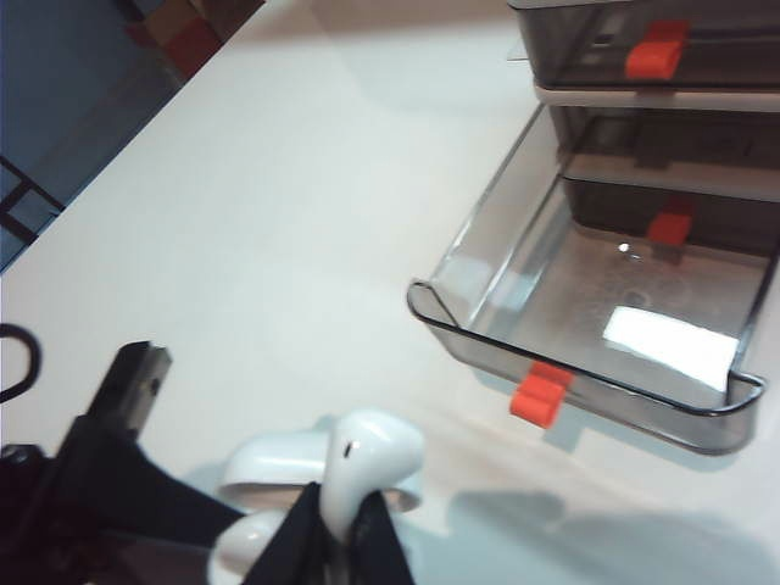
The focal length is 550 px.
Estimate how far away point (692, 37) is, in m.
0.203
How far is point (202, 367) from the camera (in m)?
0.414
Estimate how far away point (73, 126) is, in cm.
266.7
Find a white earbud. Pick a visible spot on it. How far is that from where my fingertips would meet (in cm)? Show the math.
Where the fingertips would meet: at (345, 506), depth ≈ 9.6 cm
White earbud: at (374, 447), depth ≈ 9.1 cm
Ahead = object depth - fingertip depth = 9.1 - 9.6 = -0.5 cm
Right of the fingertips ≈ 0.5 cm
Down from the fingertips ≈ -1.1 cm
Total distance = √(ahead² + right² + down²) = √((-0.5)² + 0.5² + (-1.1)²) = 1.3 cm
